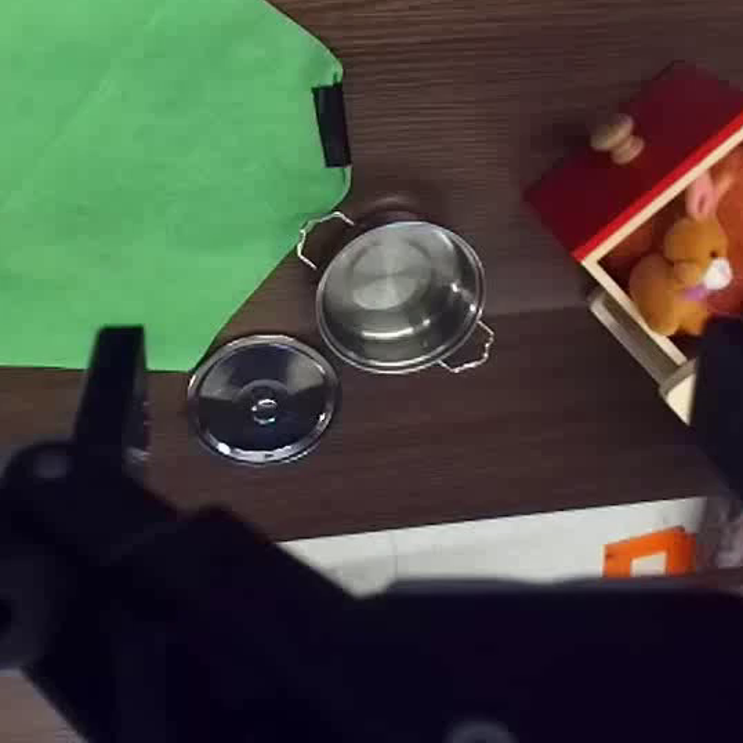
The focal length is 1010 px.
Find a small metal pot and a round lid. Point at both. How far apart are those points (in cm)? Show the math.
Small metal pot: pixel (398, 285), depth ≈ 58.9 cm
Round lid: pixel (263, 388), depth ≈ 61.4 cm
Gap across the image ≈ 10.1 cm
Depth gap = 61.4 - 58.9 = 2.5 cm
Distance = sqrt(gap across the image^2 + depth gap^2) = sqrt(10.1^2 + 2.5^2) = 10.4 cm
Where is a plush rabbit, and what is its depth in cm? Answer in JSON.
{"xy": [680, 275], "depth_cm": 48.1}
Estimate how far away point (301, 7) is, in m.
0.518
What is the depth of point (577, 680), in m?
0.084
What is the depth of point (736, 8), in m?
0.535
